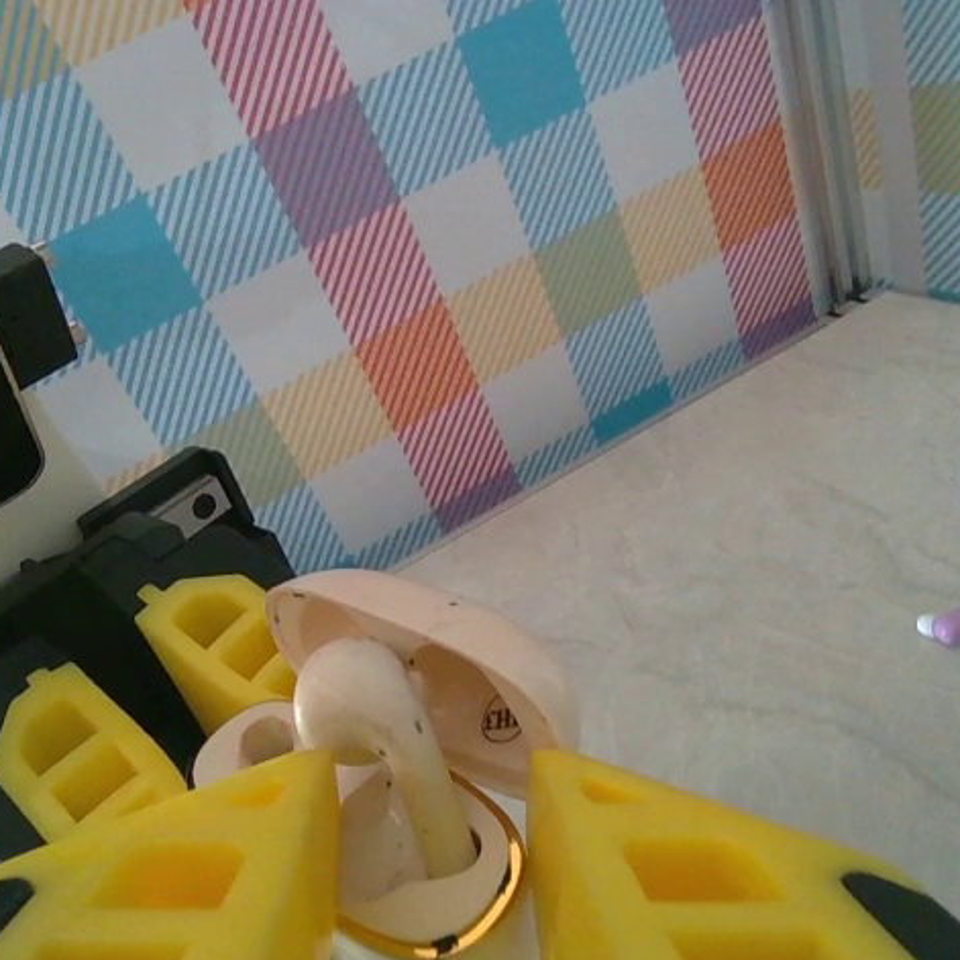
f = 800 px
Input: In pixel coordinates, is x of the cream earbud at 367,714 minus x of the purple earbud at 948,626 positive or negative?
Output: negative
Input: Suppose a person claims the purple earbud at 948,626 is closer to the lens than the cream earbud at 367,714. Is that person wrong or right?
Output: wrong
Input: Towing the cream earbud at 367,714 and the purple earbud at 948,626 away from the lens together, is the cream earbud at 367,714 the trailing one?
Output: yes
